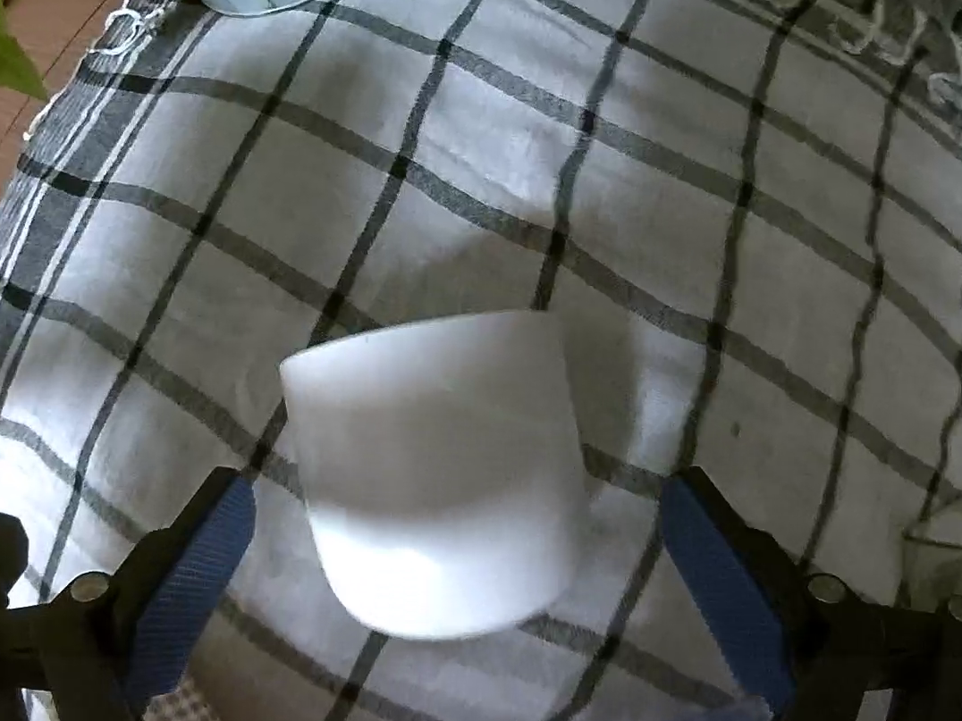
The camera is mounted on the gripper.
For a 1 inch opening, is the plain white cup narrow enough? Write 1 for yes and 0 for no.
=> 0
